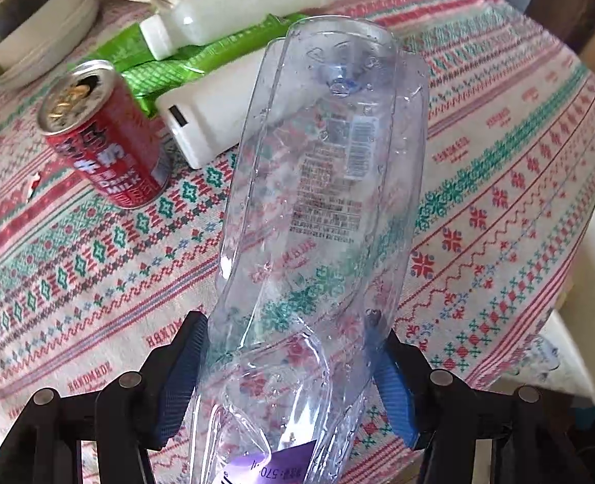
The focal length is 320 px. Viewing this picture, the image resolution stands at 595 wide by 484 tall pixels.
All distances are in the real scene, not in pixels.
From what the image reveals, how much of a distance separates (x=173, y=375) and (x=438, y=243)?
6.21 inches

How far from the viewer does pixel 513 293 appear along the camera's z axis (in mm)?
166

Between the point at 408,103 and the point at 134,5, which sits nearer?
the point at 408,103

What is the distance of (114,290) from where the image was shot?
0.162 metres

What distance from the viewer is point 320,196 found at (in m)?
0.099

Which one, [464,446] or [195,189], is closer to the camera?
[464,446]

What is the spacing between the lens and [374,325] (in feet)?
0.323

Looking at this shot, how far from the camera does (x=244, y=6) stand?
7.42 inches

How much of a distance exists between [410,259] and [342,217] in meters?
0.091

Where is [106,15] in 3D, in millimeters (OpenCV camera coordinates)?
(-219, -262, 242)

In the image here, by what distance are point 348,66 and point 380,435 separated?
0.174m

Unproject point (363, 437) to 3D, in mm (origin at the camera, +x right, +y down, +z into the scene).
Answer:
(35, 103, 140)

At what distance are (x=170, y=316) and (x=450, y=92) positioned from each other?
0.255 meters

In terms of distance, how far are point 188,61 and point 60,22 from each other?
18.0 centimetres

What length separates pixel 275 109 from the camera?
10.4 centimetres

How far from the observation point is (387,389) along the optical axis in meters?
0.088

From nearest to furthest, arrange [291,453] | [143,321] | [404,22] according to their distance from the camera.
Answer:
[291,453], [143,321], [404,22]

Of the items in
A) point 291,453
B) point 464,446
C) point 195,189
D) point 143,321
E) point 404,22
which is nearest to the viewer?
point 464,446

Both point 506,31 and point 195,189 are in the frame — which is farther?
point 506,31

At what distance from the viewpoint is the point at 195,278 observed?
0.166 m

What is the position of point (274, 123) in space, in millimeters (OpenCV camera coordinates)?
(-8, -41, 104)

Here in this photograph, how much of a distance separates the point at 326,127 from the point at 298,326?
65 millimetres

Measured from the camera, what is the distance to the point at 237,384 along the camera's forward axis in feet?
0.301
